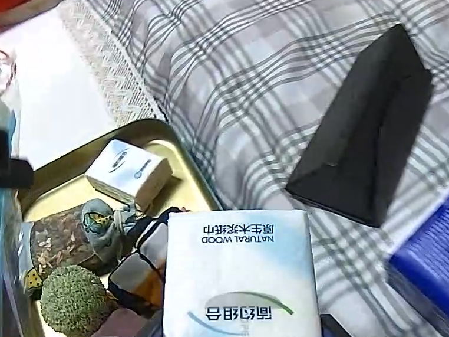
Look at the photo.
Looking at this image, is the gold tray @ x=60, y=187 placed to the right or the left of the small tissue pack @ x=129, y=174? Left
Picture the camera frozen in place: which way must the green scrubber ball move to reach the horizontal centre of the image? Right
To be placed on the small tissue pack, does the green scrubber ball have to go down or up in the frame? Up
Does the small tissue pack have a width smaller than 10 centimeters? Yes
